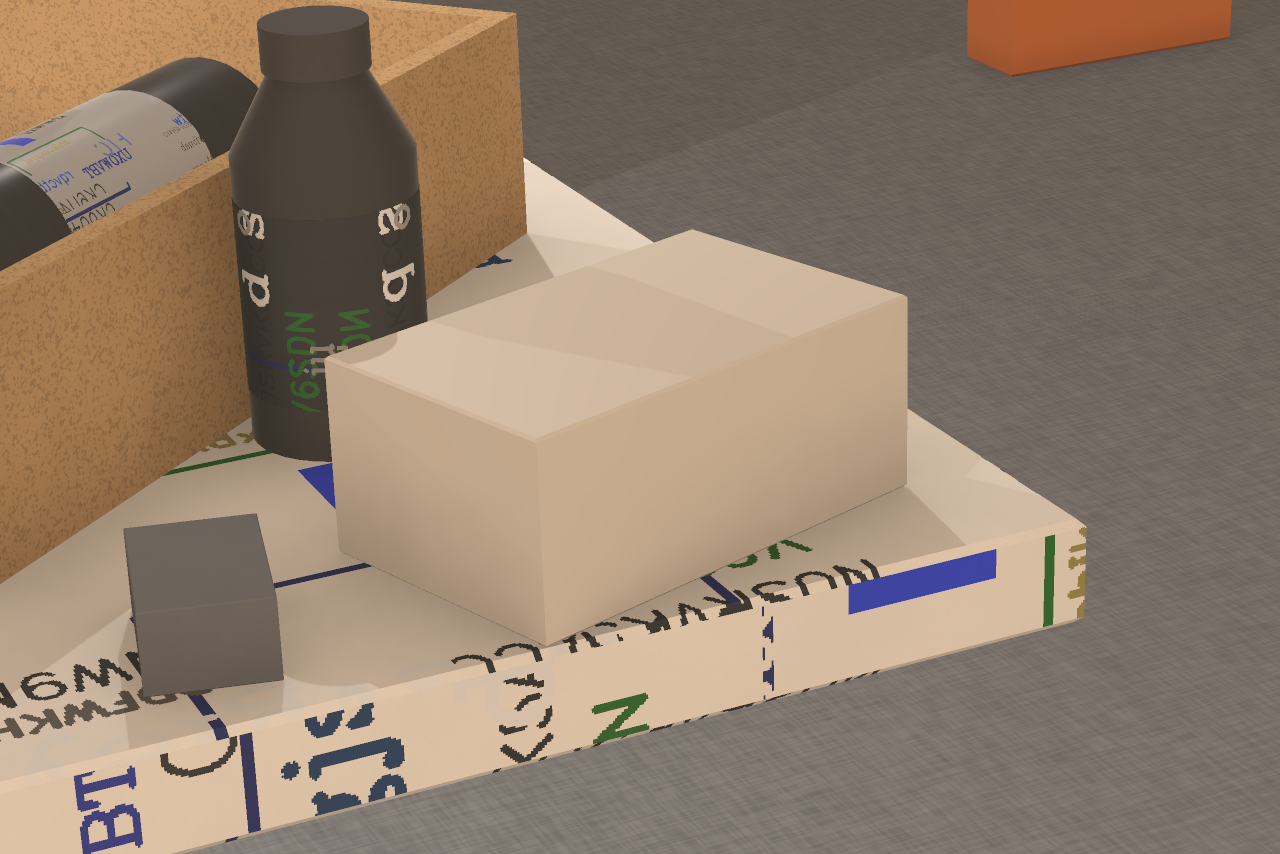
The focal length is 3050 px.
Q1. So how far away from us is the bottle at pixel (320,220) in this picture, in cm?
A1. Around 81.3 centimetres

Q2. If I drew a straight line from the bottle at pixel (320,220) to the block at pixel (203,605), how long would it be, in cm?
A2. Around 14.3 centimetres

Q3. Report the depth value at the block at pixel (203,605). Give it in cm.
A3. Around 70.9 centimetres

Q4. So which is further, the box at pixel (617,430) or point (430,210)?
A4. Point (430,210)

